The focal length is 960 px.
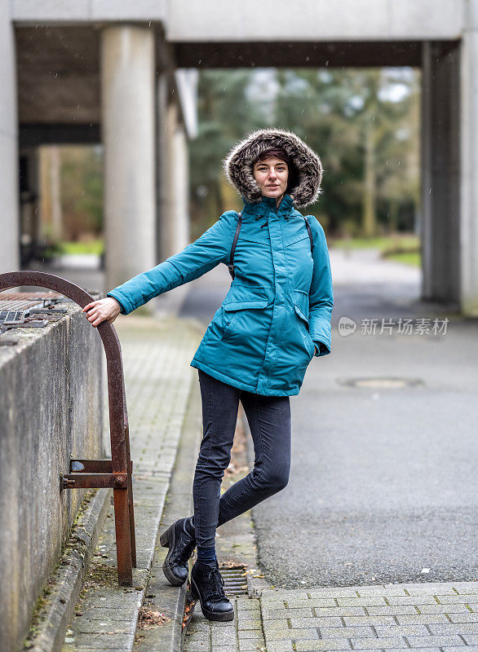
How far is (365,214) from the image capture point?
74.7 metres

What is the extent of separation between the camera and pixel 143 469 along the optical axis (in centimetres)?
642

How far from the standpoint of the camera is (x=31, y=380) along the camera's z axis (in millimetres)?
3311

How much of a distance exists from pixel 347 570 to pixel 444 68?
16013 millimetres

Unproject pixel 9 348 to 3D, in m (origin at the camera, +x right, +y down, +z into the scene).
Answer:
(-0.74, 0.07, 3.10)

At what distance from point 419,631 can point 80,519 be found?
1.71 metres

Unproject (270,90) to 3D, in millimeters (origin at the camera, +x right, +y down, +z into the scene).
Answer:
(2128, -15949, 64875)

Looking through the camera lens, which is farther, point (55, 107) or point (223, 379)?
point (55, 107)

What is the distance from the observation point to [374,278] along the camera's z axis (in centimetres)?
3281

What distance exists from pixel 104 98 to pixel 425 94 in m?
7.27

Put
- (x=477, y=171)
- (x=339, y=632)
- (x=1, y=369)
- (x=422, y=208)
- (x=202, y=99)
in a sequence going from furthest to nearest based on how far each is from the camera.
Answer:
(x=202, y=99), (x=422, y=208), (x=477, y=171), (x=339, y=632), (x=1, y=369)

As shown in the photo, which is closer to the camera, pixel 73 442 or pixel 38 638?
pixel 38 638

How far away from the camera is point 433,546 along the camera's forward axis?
5.07 metres

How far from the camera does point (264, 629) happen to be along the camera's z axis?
3949 millimetres

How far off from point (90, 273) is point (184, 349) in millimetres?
21711

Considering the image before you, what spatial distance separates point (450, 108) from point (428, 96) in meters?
1.33

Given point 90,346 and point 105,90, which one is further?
point 105,90

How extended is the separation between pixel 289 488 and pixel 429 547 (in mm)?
1437

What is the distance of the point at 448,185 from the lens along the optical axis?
20.0 metres

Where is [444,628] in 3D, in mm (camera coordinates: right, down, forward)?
(833, 1225, 3871)

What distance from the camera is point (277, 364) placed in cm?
393

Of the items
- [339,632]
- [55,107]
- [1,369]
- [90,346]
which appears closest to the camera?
[1,369]

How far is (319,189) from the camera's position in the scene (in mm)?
4266
